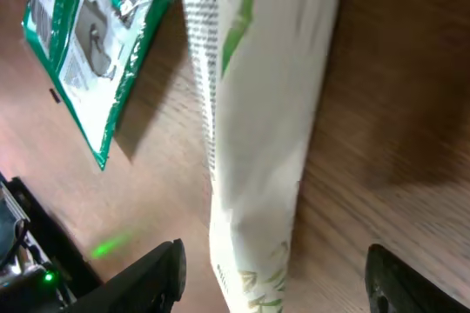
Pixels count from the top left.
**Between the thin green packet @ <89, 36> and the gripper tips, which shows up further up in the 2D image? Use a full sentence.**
The thin green packet @ <89, 36> is further up in the 2D image.

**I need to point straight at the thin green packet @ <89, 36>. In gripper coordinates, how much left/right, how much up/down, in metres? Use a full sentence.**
To line the gripper up with the thin green packet @ <89, 36> in its own frame, it should move 0.112m to the left and 0.067m up.

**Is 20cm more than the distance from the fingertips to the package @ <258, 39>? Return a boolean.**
true

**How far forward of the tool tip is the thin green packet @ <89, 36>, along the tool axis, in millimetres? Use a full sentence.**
Only counting the approach direction, the thin green packet @ <89, 36> is forward of the fingertip plane by 115mm.

